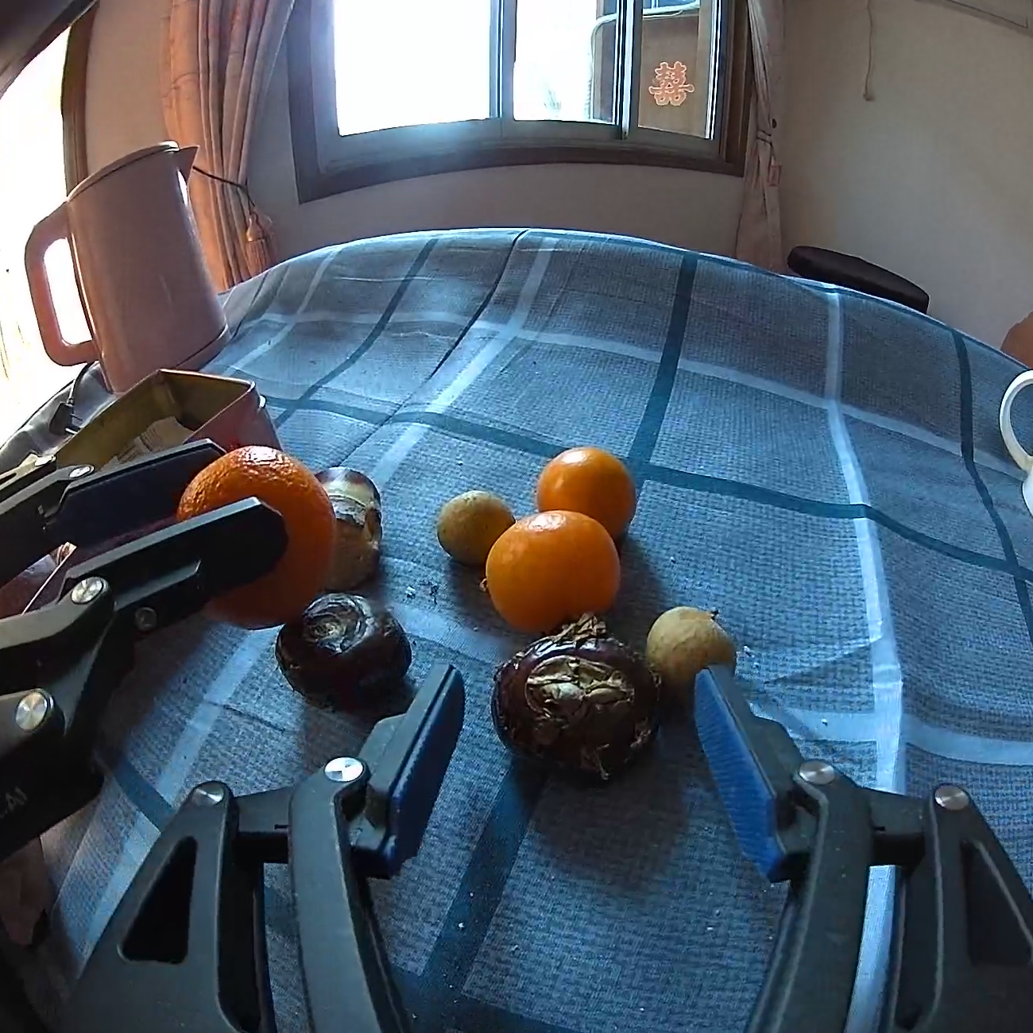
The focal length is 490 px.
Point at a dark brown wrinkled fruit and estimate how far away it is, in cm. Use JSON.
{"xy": [577, 701], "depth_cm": 10.8}
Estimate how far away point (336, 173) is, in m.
0.78
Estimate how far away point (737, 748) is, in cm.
8.5
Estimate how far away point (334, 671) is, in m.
0.12
